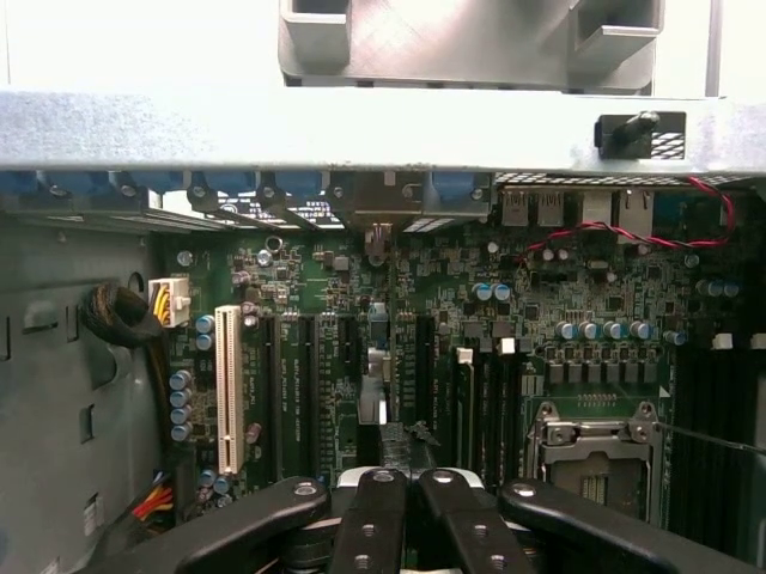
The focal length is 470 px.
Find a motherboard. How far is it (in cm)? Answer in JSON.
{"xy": [517, 347], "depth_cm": 24.1}
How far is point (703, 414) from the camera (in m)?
0.258
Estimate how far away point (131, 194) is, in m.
0.137
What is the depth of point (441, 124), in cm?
9.8
